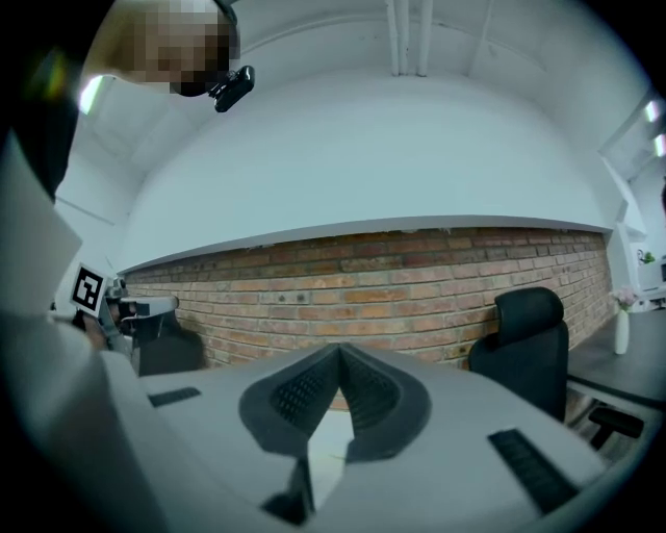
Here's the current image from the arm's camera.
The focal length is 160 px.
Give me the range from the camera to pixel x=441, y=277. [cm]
53.4 cm.
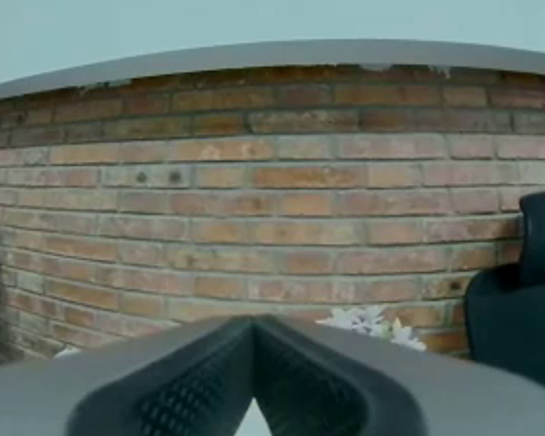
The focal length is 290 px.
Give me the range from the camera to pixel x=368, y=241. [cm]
60.9 cm.
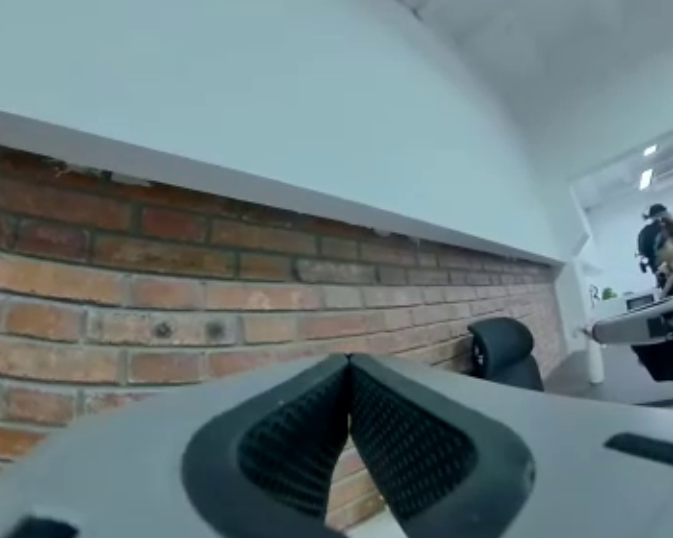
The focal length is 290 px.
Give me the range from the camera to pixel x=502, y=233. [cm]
109.6 cm.
